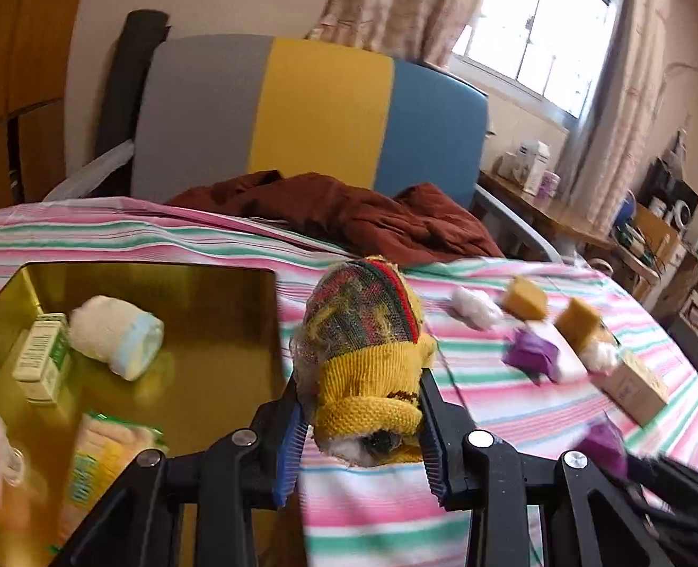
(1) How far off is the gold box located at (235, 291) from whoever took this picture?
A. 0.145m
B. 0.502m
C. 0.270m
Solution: C.
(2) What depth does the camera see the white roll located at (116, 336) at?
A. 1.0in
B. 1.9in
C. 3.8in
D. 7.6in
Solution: D.
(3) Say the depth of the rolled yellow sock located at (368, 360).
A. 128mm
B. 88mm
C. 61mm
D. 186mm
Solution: B.
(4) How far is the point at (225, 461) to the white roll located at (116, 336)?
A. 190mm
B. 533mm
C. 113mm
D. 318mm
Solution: A.
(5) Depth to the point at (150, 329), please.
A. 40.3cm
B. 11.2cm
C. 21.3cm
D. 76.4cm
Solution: C.
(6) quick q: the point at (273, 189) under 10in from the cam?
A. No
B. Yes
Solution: A.
